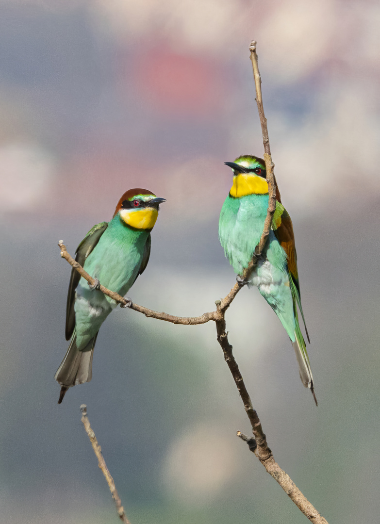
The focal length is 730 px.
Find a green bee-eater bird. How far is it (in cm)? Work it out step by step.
Location: (273, 253)
Endpoints: (236, 161), (315, 401)
Span in pixels = sqrt((315 - 236)^2 + (401 - 161)^2) = 253 px
Real span: about 24.5 cm
Depth = focal length * real span / span in pixels = 730 * 24.5 / 253 = 70.7 cm
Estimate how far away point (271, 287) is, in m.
0.714
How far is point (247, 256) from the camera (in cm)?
71.1
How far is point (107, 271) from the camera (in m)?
0.787
